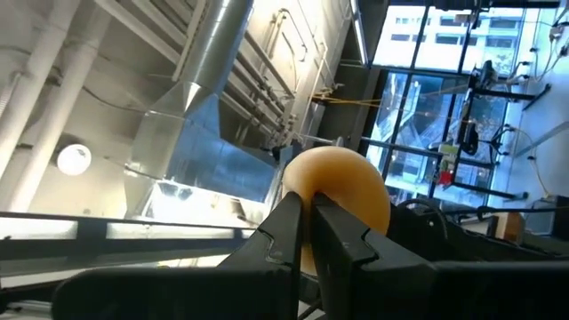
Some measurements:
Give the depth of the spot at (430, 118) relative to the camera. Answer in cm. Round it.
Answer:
414
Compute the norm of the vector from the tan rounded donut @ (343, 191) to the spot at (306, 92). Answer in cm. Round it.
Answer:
427
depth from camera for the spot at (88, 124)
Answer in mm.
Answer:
1999
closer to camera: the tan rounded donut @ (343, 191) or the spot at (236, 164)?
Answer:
tan rounded donut @ (343, 191)
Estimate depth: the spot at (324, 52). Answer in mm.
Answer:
4393
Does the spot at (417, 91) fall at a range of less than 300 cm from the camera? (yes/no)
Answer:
no
